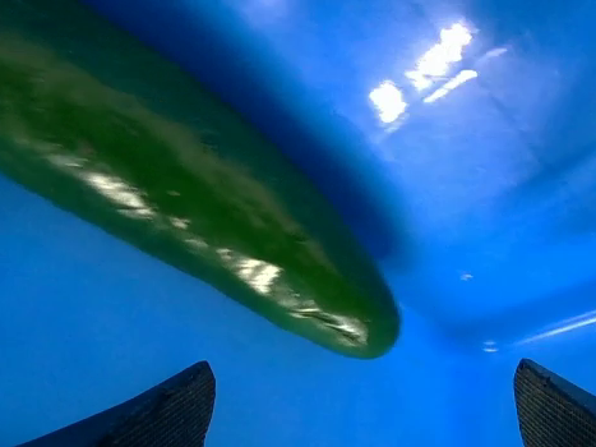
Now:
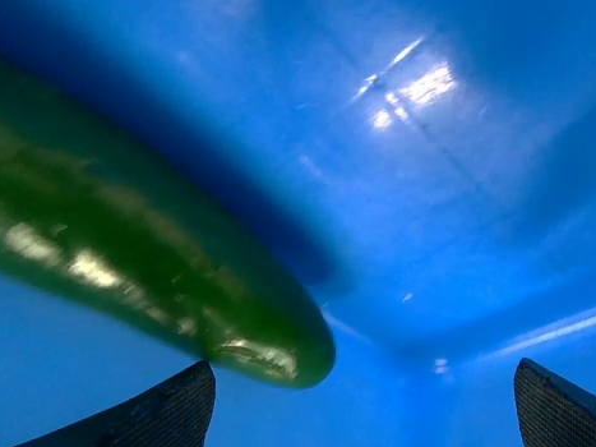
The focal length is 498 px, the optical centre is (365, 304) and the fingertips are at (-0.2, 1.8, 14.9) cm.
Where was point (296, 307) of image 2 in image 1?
[368, 279]
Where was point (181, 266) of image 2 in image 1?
[274, 237]
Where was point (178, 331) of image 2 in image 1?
[265, 300]
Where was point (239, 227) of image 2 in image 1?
[319, 201]
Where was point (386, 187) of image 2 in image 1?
[449, 155]
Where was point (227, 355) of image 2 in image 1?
[308, 322]
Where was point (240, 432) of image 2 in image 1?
[311, 396]
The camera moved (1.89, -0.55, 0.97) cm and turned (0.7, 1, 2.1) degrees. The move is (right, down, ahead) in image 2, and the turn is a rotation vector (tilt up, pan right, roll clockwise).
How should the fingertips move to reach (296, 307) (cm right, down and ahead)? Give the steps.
Match in image 1: (368, 279)
Lens distortion: small
Corrected for the turn = (368, 279) rotated by (-0.7, -1, -2.1) degrees = (359, 285)
Shift in x = 359 - 296 = 63 px
Pixels from centre = 359 - 365 = -6 px
Depth = (focal length * move right - pixels from centre * move ahead) / shift = (498 * 1.89 - (-6) * 0.97) / 63 = (941.22 - (-5.82)) / 63 = 947.04 / 63 = 15.0 cm
Right of the camera = (x - centre x) * depth / focal length = (296 - 365) * 15.0 / 498 = -2.1 cm
Down from the camera = (y - centre y) * depth / focal length = (307 - 304) * 15.0 / 498 = 0.1 cm
From the fingertips = (right, down, depth) - fingertips = (-2.1, 0.1, 15.0) - (-0.2, 1.8, 14.9) = (-1.9, -1.7, 0.1) cm
Between the fingers? maybe
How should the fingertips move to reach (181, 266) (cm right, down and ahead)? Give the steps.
Match in image 1: (274, 237)
Lens distortion: small
Corrected for the turn = (274, 237) rotated by (-0.7, -1, -2.1) degrees = (263, 247)
Shift in x = 263 - 181 = 82 px
Pixels from centre = 263 - 365 = -102 px
Depth = (focal length * move right - pixels from centre * move ahead) / shift = (498 * 1.89 - (-102) * 0.97) / 82 = (941.22 - (-98.94)) / 82 = 1040.16 / 82 = 12.7 cm
Right of the camera = (x - centre x) * depth / focal length = (181 - 365) * 12.7 / 498 = -4.7 cm
Down from the camera = (y - centre y) * depth / focal length = (266 - 304) * 12.7 / 498 = -1.0 cm
From the fingertips = (right, down, depth) - fingertips = (-4.7, -1.0, 12.7) - (-0.2, 1.8, 14.9) = (-4.5, -2.8, -2.2) cm
Between the fingers? no
